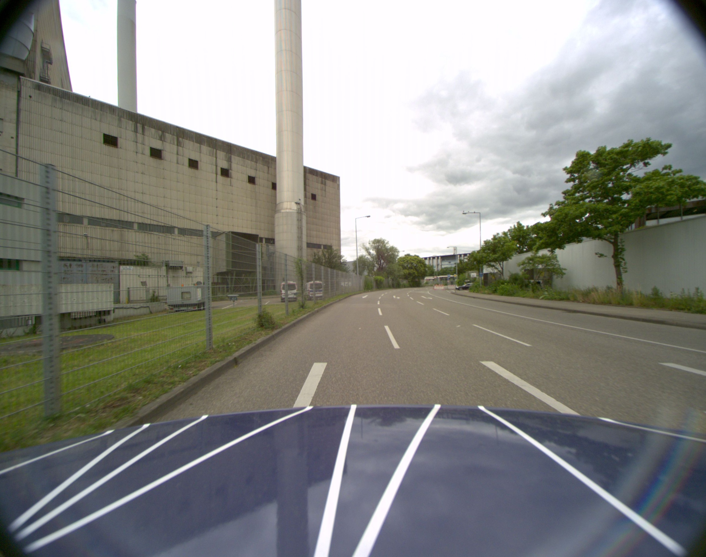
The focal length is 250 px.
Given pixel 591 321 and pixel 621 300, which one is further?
pixel 621 300

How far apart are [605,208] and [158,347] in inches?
859

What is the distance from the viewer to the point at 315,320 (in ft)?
35.1

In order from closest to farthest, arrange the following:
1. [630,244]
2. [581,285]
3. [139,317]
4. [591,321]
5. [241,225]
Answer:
[139,317] → [591,321] → [630,244] → [581,285] → [241,225]

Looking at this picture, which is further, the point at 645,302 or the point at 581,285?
the point at 581,285

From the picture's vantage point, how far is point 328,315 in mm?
12517

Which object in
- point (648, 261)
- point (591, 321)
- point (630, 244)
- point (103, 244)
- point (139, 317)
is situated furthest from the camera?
point (103, 244)

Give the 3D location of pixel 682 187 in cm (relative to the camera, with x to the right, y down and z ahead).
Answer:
(1520, -434, 1148)

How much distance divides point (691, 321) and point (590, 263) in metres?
12.0

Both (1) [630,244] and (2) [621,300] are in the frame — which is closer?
(2) [621,300]

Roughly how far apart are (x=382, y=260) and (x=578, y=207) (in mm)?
56068

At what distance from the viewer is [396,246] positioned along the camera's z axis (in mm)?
71080

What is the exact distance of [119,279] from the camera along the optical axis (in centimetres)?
3545

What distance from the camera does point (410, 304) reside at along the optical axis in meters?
18.5

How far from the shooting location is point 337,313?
1324 cm

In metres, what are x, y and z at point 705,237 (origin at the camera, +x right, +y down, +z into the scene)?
(17.23, -2.15, 12.18)

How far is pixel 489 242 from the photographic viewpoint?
27911 mm

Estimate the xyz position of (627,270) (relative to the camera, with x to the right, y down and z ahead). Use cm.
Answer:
(1774, -71, 1610)

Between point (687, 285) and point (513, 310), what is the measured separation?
27.4 ft

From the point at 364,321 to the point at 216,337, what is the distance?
530cm

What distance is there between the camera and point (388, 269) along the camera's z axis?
221ft

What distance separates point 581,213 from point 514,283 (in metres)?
15.4

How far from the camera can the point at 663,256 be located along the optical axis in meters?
14.0
